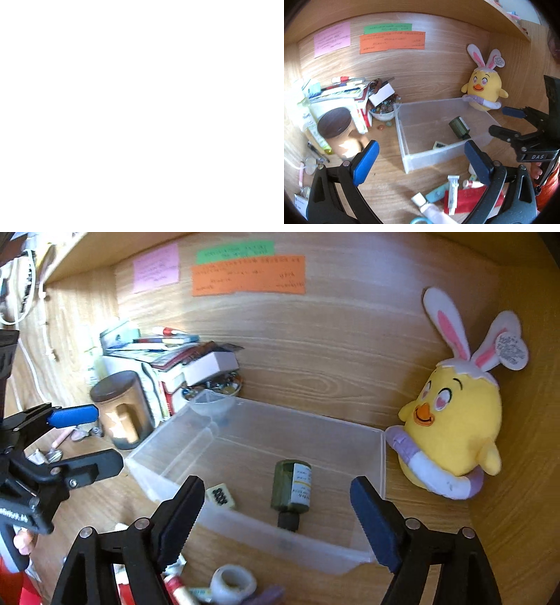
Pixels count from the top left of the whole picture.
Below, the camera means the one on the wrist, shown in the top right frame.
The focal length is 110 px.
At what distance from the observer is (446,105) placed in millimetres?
327

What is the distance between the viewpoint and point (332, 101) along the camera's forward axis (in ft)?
0.560

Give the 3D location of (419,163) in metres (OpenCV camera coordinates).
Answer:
(-0.006, 0.099, 0.188)

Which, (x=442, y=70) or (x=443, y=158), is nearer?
(x=443, y=158)

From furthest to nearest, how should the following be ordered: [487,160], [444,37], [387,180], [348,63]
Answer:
1. [444,37]
2. [348,63]
3. [387,180]
4. [487,160]

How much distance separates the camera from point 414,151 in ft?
0.822

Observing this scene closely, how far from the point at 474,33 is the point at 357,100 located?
19.10 inches

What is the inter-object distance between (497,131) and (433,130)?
0.201 meters

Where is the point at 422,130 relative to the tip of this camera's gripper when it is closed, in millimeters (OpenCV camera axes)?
(3, 20, 180)

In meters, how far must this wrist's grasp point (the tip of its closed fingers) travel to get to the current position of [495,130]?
0.112

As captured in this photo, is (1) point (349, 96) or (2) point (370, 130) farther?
(2) point (370, 130)

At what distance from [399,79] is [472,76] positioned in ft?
0.951

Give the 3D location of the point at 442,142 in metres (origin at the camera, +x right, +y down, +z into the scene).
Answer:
(0.054, 0.083, 0.277)

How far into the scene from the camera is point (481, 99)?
0.331 metres

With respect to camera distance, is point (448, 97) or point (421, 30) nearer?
point (421, 30)

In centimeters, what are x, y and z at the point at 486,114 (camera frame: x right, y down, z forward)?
(19.1, 0.8, 27.7)

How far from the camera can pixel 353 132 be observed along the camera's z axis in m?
0.172

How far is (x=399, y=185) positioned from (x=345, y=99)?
0.709 feet

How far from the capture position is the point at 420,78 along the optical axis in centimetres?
37.4

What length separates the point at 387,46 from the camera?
26.7cm

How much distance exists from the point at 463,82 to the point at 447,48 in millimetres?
178

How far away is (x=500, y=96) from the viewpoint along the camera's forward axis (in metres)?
0.317

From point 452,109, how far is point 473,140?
16.2 cm

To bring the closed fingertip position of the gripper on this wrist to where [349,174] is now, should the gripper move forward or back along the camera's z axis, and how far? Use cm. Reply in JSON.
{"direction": "back", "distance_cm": 7.8}

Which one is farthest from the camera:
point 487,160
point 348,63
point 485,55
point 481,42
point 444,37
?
point 485,55

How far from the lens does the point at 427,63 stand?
13.63 inches

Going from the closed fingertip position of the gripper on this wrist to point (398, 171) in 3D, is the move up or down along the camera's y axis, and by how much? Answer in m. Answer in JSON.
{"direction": "down", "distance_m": 0.098}
